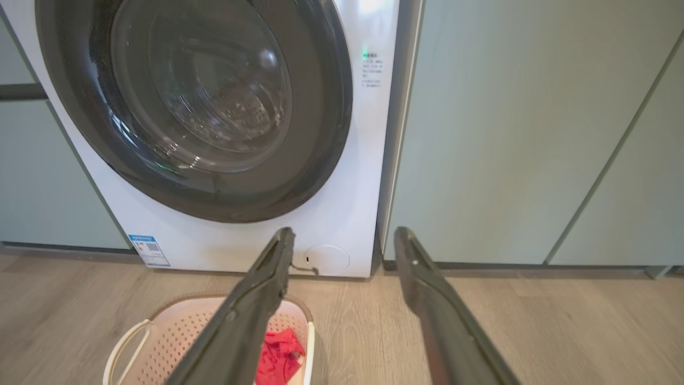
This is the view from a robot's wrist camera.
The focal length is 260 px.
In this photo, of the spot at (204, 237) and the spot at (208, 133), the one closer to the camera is the spot at (208, 133).
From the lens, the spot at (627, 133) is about 19 inches away.
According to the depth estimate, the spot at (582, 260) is 26 inches from the camera.
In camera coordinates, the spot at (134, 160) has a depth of 19 inches.
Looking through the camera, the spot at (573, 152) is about 20 inches away.
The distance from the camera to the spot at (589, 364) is 21 inches.
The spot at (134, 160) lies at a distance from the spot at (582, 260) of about 42 inches.
